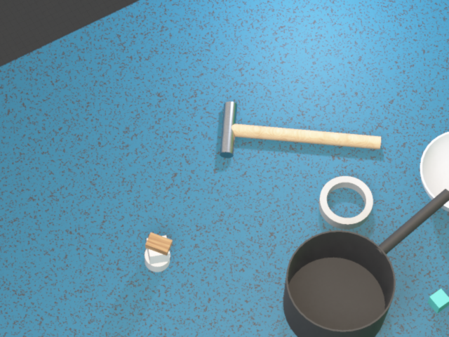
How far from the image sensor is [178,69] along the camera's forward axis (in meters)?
3.861

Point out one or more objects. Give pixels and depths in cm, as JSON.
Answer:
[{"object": "pot", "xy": [345, 280], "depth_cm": 367.2}, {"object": "hammer", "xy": [285, 134], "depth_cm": 378.0}]

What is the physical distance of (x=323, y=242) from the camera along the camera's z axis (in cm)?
362.6

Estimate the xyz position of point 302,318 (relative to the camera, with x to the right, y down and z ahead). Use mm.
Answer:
(141, 270, 3528)

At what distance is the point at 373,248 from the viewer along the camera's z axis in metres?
3.602

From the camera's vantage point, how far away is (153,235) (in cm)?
361.2

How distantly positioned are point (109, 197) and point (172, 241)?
18.8 cm

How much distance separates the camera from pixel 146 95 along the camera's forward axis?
383.2cm

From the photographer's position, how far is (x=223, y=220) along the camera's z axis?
12.203 feet

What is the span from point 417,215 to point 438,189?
179mm

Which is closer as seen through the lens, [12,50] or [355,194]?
[355,194]

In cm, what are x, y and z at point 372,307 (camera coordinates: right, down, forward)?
(27.7, 25.9, 365.1)

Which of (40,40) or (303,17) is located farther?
(40,40)

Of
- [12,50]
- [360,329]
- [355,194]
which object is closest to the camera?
[360,329]

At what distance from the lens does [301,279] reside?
12.037 feet

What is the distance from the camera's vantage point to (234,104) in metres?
3.804

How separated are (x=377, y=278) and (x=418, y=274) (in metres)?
0.082

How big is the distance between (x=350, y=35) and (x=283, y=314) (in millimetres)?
619
